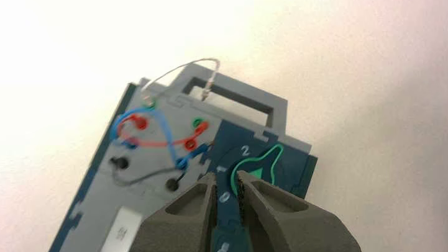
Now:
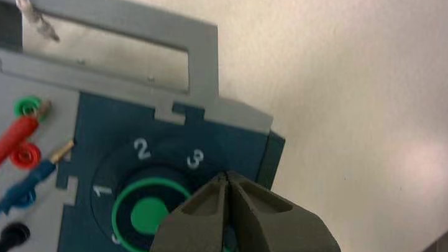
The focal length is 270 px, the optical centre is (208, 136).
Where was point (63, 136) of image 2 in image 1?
[209, 138]
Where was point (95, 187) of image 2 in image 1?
[218, 166]
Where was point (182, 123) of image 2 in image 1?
[266, 141]
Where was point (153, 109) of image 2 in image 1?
[253, 132]
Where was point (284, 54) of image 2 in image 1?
[315, 130]
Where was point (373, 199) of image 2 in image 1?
[379, 239]
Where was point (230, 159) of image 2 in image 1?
[288, 163]
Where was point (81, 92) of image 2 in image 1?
[222, 119]
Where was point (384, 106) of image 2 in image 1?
[381, 170]
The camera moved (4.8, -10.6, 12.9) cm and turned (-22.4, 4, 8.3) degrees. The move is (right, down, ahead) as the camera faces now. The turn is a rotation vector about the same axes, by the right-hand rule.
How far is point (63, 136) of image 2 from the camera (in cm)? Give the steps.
Match in image 1: (209, 138)
Lens distortion: small
With the camera's turn undone = (209, 138) rotated by (22.4, -4, -8.3) degrees = (181, 29)
Shift in x = 181 - 63 = 118 px
Pixels from centre = 181 - 208 = -27 px
Depth = (focal length × move right - pixels from centre × move ahead) / shift = (270 × 4.8 - (-27) × 12.9) / 118 = (1296 - (-348.3)) / 118 = 1644.3 / 118 = 13.9 cm
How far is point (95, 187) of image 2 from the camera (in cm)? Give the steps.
Match in image 1: (218, 166)
Lens distortion: small
With the camera's turn undone = (218, 166) rotated by (22.4, -4, -8.3) degrees = (195, 58)
Shift in y = 58 - 187 = -129 px
Pixels from centre = 58 - 136 = -78 px
Depth = (focal length × move down - pixels from centre × move ahead) / shift = (270 × (-10.6) - (-78) × 12.9) / (-129) = (-2862 - (-1006.2)) / (-129) = -1855.8 / (-129) = 14.4 cm
